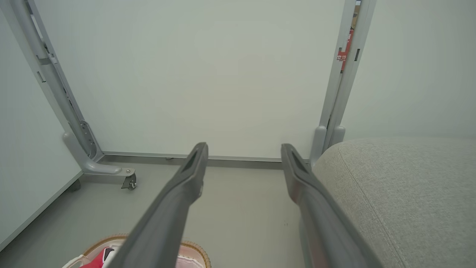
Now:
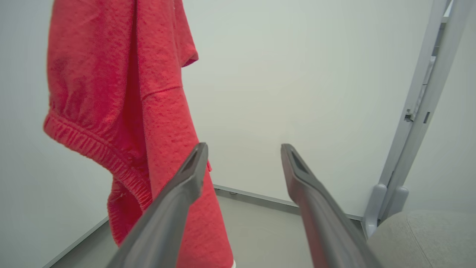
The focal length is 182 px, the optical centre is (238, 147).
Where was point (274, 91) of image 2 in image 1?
[208, 37]
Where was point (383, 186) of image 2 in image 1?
[324, 127]
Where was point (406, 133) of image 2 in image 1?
[339, 73]
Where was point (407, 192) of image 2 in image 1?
[344, 130]
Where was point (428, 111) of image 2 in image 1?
[358, 48]
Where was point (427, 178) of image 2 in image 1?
[359, 115]
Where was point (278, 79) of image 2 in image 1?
[210, 22]
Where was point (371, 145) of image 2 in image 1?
[310, 88]
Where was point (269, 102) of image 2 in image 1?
[205, 51]
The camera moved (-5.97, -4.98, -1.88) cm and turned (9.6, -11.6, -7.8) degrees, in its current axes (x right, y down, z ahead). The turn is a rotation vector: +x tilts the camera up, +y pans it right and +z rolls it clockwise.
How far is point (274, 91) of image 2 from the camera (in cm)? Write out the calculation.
In image 1: (208, 37)
Lens distortion: small
Corrected for the turn = (208, 37) rotated by (-9.6, 11.6, 7.8) degrees = (258, 75)
Disparity in x = 258 - 274 = -16 px
Pixels from centre = 258 - 238 = 20 px
Depth = (focal length * move right - pixels from centre * move ahead) / disparity = (182 * (-5.97) - 20 * (-1.88)) / (-16) = (-1086.54 - (-37.6)) / (-16) = -1048.94 / (-16) = 65.6 cm
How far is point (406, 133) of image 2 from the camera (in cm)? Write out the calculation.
In image 1: (339, 73)
Lens distortion: too large to triangulate
Depth by eye ~ 56.6 cm
